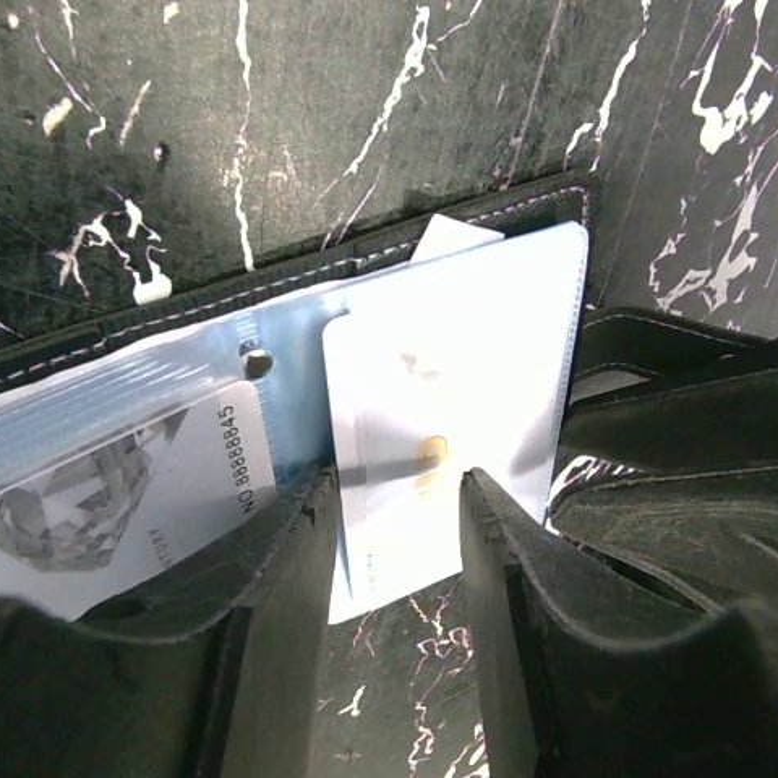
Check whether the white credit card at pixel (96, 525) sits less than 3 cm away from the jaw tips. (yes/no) no
